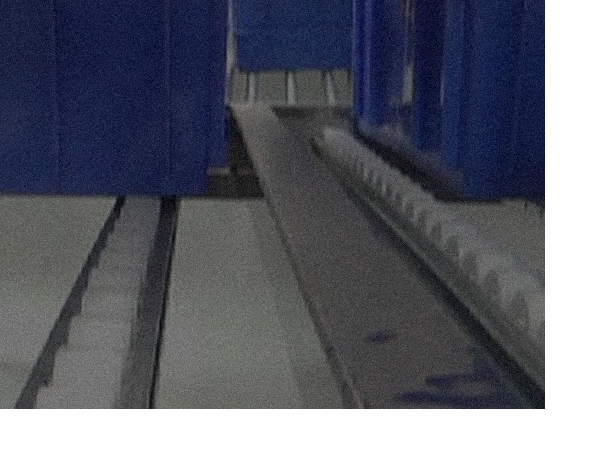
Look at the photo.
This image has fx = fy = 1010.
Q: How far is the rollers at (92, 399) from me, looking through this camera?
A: The depth is 31.5 cm.
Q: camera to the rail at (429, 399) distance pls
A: It's 29.5 cm away.
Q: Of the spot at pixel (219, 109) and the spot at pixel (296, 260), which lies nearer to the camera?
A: Should be the spot at pixel (296, 260).
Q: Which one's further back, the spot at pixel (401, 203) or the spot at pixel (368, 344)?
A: The more distant is the spot at pixel (401, 203).
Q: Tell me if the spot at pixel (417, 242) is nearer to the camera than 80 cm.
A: Yep
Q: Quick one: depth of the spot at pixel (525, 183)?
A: About 63.4 cm.
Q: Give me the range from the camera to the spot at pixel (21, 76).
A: Roughly 58.2 cm from the viewpoint.
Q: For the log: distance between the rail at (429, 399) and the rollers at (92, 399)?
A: I'd say 10.5 cm.
